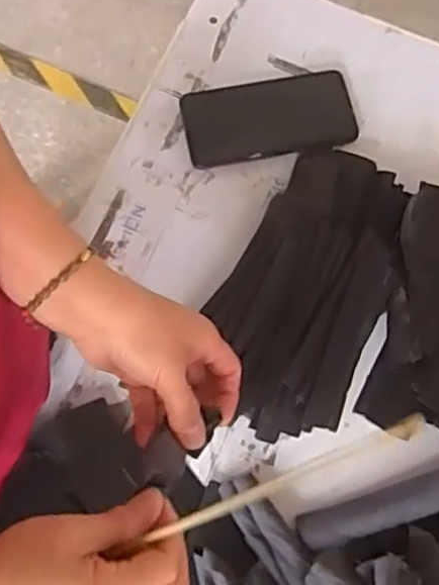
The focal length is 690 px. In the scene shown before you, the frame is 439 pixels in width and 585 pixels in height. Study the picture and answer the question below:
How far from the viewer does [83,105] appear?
4.982 ft

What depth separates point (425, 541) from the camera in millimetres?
552

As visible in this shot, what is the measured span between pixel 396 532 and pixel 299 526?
0.254ft

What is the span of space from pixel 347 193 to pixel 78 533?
38.1cm

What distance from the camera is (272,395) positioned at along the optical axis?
0.58m

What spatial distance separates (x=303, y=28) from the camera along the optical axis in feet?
2.28

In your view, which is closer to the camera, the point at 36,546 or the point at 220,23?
the point at 36,546

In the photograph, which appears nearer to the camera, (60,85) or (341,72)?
(341,72)

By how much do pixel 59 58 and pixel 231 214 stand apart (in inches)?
43.29

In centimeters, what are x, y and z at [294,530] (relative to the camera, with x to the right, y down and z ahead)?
(6.2, 19.5, 58.8)

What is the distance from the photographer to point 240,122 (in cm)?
66.7

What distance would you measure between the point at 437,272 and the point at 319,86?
218 mm

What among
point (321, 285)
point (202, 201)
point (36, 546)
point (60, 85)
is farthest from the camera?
point (60, 85)

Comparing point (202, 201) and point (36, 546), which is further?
point (202, 201)

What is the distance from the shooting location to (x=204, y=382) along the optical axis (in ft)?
1.65

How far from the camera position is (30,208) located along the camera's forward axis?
42.0cm

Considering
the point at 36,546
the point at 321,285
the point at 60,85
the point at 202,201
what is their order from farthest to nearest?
the point at 60,85 > the point at 202,201 > the point at 321,285 > the point at 36,546

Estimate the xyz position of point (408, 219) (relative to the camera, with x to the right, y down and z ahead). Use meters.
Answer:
(0.171, -0.067, 0.624)

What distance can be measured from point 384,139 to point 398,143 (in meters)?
0.01

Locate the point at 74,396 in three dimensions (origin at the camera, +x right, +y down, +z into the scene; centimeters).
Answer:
(-12.9, 9.1, 62.5)

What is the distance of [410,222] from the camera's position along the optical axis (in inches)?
24.56

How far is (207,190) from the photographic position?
661mm

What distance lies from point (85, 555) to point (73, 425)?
8.38 inches
